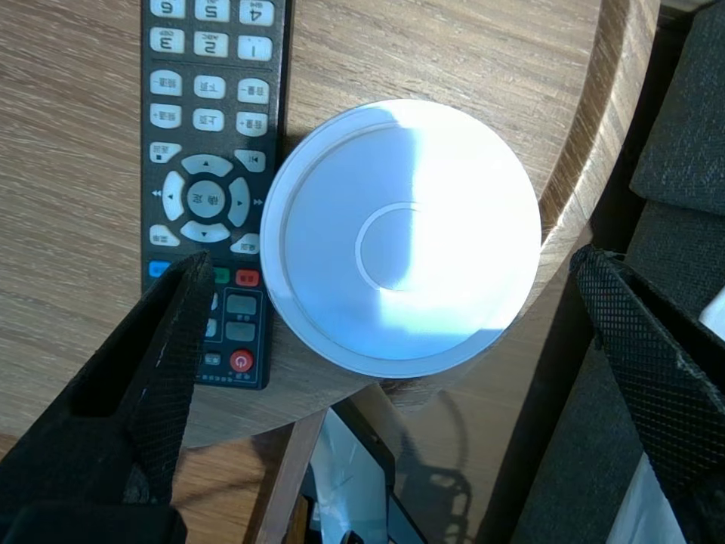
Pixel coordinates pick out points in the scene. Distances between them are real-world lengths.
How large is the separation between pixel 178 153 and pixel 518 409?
2.537ft

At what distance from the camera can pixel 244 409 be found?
19.6 centimetres

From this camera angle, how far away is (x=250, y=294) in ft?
0.562

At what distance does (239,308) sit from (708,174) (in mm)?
537

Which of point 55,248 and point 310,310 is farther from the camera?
point 55,248

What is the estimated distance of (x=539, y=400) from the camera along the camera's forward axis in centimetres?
81.4

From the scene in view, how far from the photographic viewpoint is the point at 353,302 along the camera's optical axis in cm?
13.6

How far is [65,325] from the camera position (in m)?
0.191

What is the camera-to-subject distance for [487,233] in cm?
13.3

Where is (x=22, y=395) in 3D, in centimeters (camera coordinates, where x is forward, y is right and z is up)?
(19.5, -14.2, -5.1)

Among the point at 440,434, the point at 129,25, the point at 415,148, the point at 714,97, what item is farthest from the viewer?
the point at 440,434

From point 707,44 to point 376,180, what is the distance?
64.5 centimetres

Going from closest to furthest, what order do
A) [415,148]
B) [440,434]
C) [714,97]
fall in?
1. [415,148]
2. [714,97]
3. [440,434]

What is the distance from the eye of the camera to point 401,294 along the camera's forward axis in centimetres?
13.7

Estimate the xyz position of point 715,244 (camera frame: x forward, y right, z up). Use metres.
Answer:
(0.512, 0.352, 0.028)

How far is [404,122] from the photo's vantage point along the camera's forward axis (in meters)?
0.125

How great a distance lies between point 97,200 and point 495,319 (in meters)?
0.150

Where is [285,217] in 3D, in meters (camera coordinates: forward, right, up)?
(0.130, -0.021, 0.014)

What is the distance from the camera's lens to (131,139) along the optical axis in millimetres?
178

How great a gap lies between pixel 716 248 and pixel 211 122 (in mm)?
534

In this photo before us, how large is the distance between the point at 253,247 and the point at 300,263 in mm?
41

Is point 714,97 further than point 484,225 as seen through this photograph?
Yes

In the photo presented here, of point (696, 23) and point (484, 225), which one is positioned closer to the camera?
point (484, 225)
